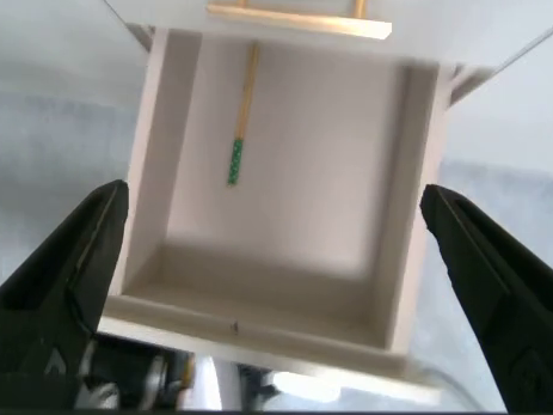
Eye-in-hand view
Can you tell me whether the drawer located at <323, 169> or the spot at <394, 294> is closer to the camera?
I'd say the spot at <394, 294>.

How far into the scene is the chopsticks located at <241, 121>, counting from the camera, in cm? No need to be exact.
It's roughly 59 centimeters from the lens.

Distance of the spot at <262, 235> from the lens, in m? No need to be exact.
Maybe 0.59 meters.

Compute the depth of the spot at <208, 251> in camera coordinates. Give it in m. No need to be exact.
It's 0.59 meters away.

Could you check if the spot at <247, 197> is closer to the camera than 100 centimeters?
Yes

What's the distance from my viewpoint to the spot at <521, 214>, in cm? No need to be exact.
That's 94 centimeters.

